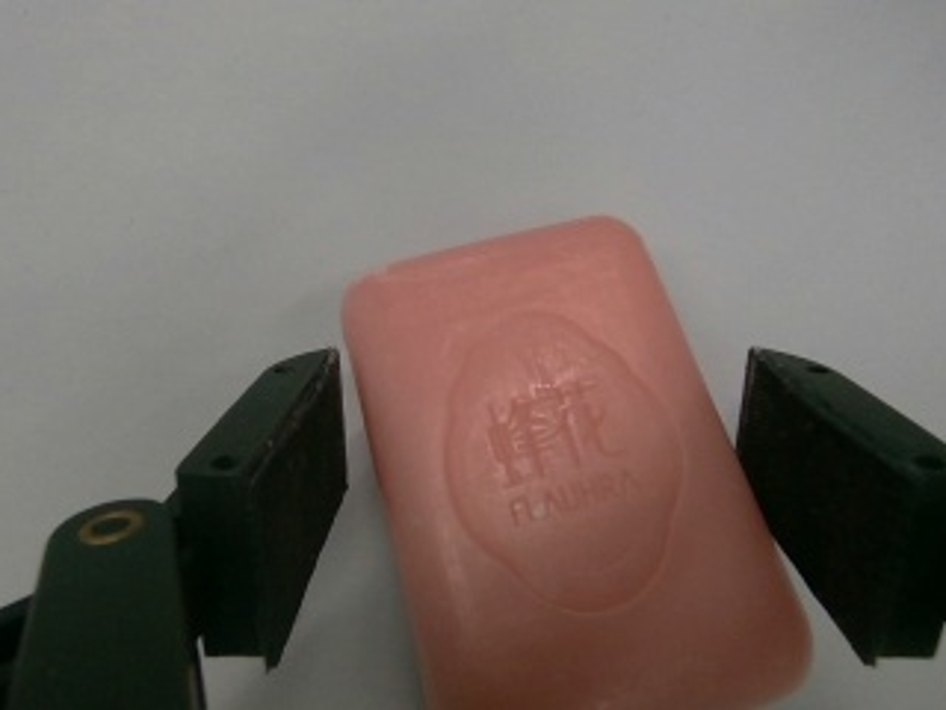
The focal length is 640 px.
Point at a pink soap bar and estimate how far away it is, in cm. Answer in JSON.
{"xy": [601, 599], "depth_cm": 8.4}
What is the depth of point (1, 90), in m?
0.153
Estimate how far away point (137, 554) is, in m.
0.061
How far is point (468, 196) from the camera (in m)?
0.140
